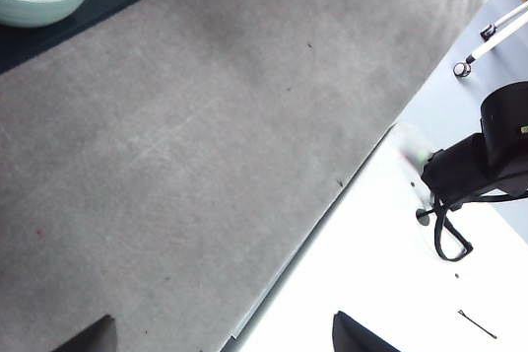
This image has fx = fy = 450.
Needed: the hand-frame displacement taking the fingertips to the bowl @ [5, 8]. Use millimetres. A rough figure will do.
left 139, up 96, forward 203

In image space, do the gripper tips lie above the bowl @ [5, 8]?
no

